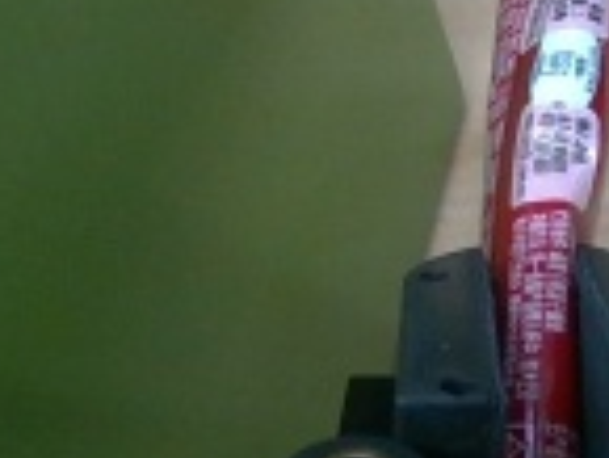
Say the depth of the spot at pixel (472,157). Depth: 20.2 cm.
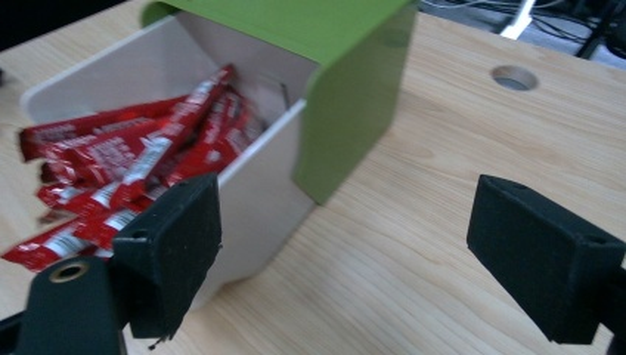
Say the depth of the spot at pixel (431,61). Depth: 38.3 cm.
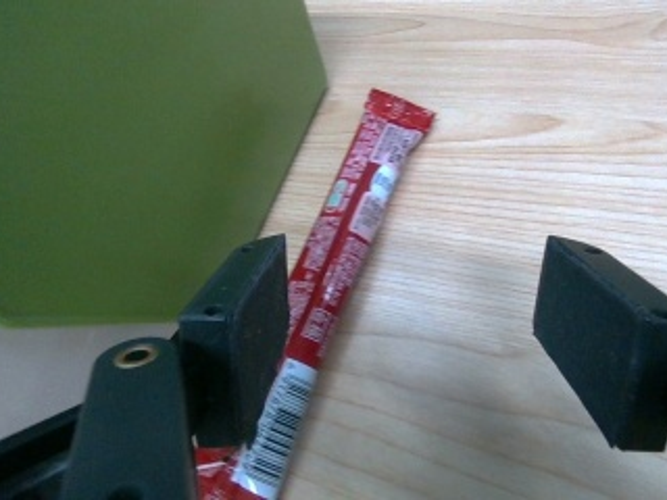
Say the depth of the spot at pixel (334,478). Depth: 11.9 cm.
